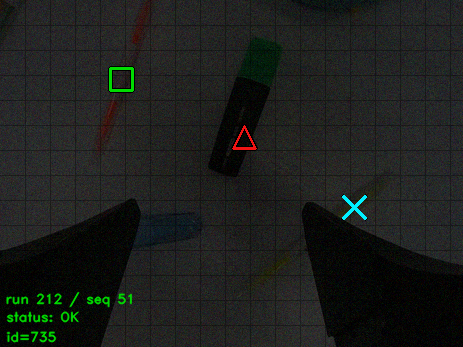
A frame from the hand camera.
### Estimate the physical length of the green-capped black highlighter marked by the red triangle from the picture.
10.5 centimeters

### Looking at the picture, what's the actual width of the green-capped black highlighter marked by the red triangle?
2.7 centimeters

